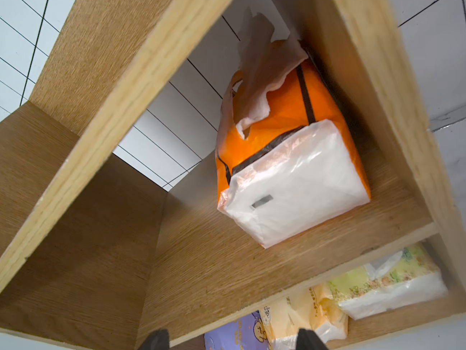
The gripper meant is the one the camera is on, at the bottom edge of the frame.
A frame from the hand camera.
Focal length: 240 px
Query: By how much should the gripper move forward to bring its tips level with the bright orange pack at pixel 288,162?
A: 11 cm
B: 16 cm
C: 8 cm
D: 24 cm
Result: C: 8 cm
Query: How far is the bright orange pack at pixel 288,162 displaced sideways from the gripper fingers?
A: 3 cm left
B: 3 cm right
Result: B: 3 cm right
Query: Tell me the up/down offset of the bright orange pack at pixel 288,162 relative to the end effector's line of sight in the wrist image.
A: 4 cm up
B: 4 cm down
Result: A: 4 cm up
